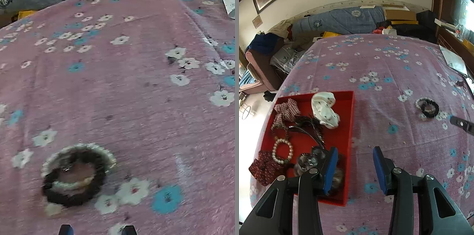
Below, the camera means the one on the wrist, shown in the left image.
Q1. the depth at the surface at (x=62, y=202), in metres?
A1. 0.177 metres

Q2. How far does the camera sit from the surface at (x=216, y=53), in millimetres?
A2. 252 millimetres

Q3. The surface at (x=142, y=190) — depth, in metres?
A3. 0.169 metres

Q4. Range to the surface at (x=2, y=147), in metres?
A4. 0.249 metres

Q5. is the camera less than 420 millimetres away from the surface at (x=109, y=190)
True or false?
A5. True

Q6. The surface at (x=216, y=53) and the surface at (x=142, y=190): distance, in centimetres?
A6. 19.3 centimetres

